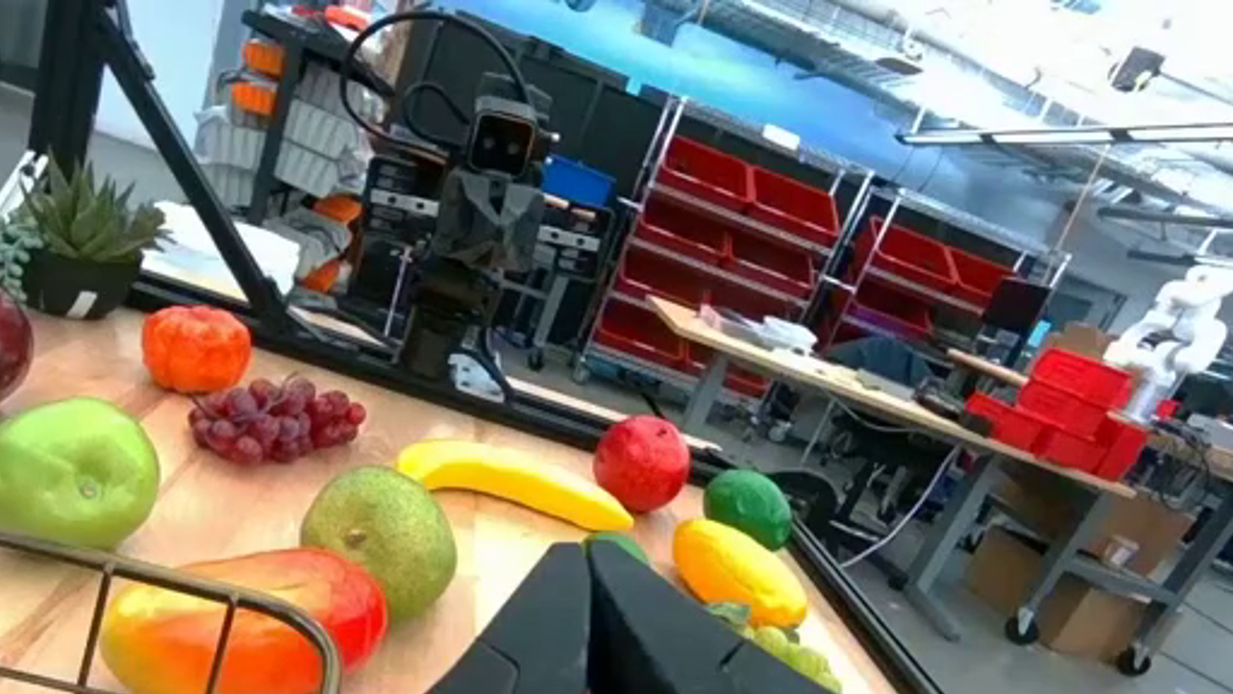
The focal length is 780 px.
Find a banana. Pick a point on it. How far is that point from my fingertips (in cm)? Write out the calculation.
Where the fingertips would meet: at (579, 571), depth ≈ 10.9 cm
Banana: at (465, 466), depth ≈ 57.4 cm
Forward = object depth − fingertip depth = 57.4 − 10.9 = 46.5 cm
Right of the fingertips ≈ -3.8 cm
Down from the fingertips ≈ 0.2 cm
Distance = √(forward² + right² + down²) = √(46.5² + (-3.8)² + 0.2²) = 46.7 cm
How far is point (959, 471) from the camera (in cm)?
339.3
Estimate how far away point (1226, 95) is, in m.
4.185
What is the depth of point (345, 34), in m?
2.645
